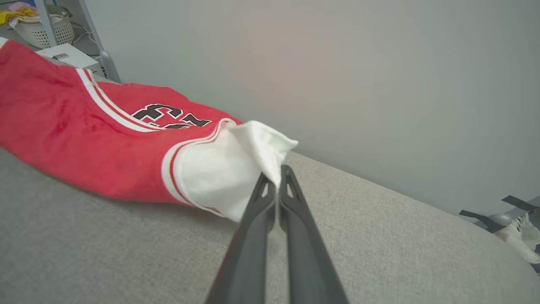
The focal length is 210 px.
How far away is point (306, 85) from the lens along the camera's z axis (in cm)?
42.1

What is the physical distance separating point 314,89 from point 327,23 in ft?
0.395

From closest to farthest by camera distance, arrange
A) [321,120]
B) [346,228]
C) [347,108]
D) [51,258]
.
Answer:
[51,258] < [346,228] < [347,108] < [321,120]

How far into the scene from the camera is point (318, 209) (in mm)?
238

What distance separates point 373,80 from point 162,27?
47.5 cm

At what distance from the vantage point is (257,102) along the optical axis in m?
0.505

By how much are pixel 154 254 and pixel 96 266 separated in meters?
0.045

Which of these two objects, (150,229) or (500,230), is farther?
(500,230)

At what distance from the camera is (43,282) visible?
149mm

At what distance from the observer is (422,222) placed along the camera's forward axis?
25.6cm

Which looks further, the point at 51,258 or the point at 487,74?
the point at 487,74

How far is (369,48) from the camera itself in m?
0.332

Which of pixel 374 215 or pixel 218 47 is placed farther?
pixel 218 47

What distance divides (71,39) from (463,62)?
67.09 inches

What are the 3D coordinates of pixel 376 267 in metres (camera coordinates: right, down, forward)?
(0.108, 0.115, 0.203)

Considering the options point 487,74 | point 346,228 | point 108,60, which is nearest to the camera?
point 346,228

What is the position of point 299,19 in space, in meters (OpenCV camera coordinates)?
(0.052, -0.223, 0.345)

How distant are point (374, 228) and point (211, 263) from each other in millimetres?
179

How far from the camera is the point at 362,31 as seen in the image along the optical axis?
320 mm

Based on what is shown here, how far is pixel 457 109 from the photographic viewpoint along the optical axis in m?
0.339

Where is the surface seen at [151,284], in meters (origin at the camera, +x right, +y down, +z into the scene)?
(-0.094, 0.107, 0.162)

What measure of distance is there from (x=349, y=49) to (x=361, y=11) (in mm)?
57

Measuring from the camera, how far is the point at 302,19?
34.4 cm
